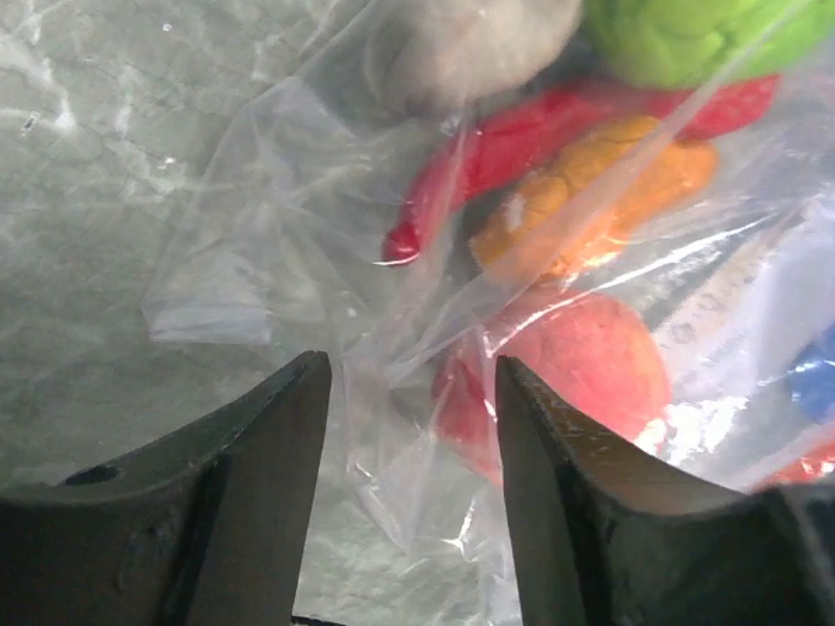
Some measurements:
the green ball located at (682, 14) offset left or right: 7 cm right.
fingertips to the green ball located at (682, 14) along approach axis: 7 cm.
